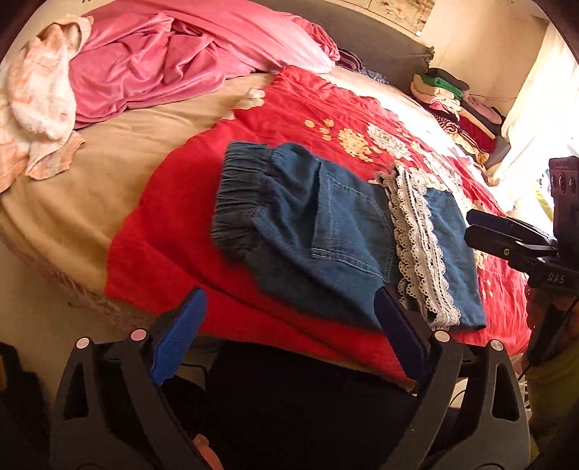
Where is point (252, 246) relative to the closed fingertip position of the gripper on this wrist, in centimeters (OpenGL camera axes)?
(-2.4, 2.4, -1.6)

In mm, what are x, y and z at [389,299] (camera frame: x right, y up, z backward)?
(47, -32, -93)

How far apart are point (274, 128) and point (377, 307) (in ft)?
0.978

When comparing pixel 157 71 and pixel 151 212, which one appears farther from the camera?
pixel 157 71

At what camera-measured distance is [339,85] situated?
76.9 cm

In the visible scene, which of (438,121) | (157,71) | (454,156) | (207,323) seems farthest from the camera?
(438,121)

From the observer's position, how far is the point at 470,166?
595 millimetres

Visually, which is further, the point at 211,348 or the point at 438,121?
the point at 438,121

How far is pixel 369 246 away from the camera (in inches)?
8.04

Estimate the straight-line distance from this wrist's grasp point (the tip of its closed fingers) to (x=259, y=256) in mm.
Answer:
30

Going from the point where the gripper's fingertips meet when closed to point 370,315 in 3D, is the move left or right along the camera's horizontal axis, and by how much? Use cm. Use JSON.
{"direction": "right", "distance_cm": 5.8}

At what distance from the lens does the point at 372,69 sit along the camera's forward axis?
154.0 cm

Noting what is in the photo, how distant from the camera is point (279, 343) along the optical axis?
142 mm

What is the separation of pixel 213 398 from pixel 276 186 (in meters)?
0.162

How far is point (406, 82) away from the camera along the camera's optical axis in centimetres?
156.7

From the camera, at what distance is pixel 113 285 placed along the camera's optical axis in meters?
0.135

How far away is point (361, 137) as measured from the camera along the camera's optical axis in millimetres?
380

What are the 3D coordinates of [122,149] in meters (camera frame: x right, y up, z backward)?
(-0.215, 0.105, -0.216)

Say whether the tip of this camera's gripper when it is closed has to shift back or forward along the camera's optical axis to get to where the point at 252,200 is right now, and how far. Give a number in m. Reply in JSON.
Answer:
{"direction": "forward", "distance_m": 0.024}

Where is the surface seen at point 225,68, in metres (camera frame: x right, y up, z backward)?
(-0.166, 0.432, -0.459)

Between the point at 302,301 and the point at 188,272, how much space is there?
0.085 m

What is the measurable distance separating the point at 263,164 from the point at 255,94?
251 millimetres

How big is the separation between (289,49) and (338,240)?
729mm

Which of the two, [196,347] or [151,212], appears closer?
[196,347]

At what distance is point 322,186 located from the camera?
17.6 cm

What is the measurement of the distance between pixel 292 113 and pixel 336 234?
274mm

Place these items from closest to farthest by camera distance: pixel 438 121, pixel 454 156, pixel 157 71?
1. pixel 157 71
2. pixel 454 156
3. pixel 438 121
